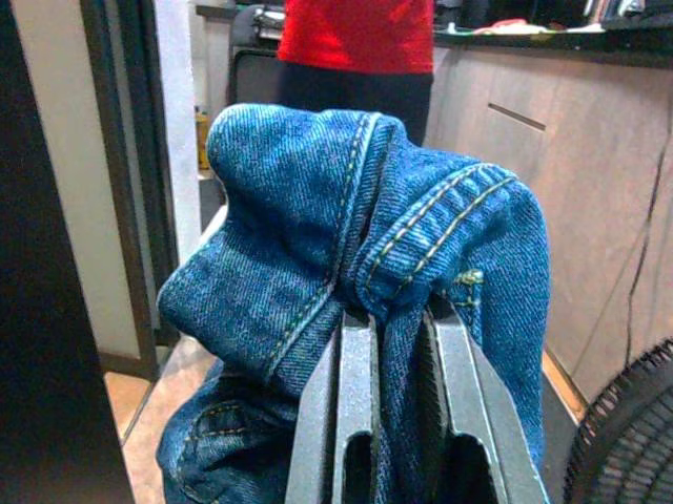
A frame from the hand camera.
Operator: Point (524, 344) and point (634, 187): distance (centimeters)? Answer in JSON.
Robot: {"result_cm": 93.2}
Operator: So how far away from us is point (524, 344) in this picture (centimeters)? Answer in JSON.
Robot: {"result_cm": 10.0}
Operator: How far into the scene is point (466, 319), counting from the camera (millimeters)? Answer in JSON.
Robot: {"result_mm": 97}
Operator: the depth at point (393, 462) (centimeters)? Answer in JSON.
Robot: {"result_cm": 8.5}
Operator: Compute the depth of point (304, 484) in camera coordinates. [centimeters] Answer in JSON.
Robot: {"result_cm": 6.3}
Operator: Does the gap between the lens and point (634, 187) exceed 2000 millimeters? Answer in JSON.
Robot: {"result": false}
